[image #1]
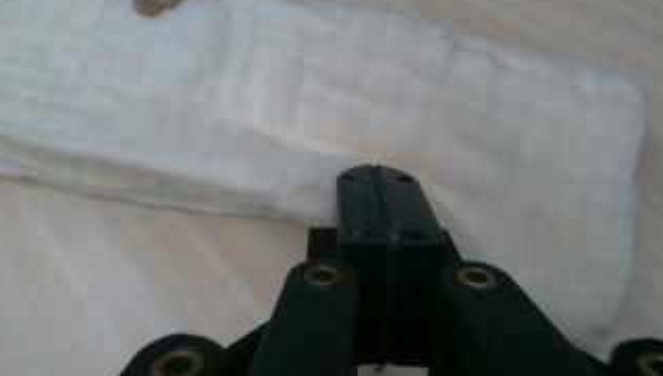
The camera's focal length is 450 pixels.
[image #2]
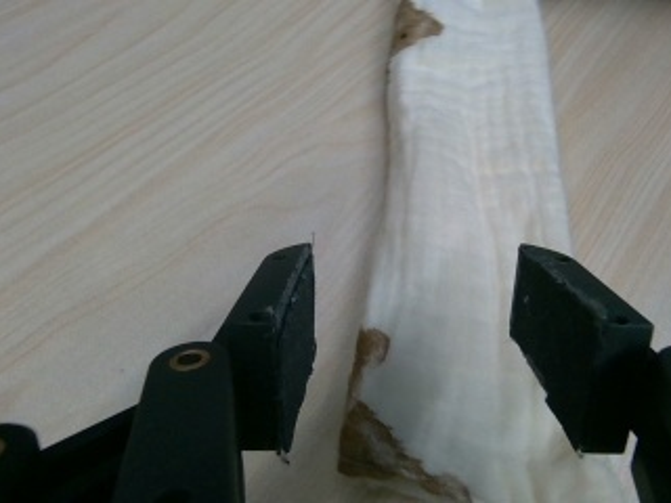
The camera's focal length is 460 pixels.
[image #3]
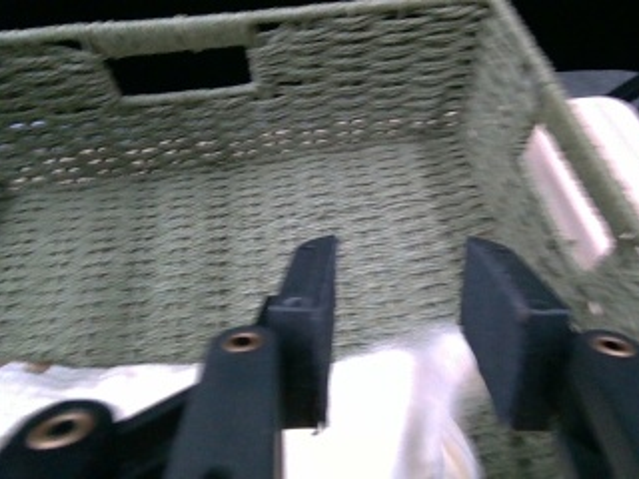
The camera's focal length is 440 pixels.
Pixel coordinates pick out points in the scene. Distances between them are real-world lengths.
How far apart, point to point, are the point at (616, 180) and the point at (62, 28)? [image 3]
27.4 centimeters

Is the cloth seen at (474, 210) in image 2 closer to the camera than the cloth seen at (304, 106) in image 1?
no

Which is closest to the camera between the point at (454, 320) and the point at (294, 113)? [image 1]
the point at (454, 320)

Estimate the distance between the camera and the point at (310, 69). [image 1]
12.2 centimeters

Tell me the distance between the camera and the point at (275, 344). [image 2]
7.2 centimeters

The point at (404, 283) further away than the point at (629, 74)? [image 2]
no

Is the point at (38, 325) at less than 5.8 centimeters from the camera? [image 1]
no

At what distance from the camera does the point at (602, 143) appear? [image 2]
19.3 centimeters

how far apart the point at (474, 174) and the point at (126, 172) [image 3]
25.6 centimeters

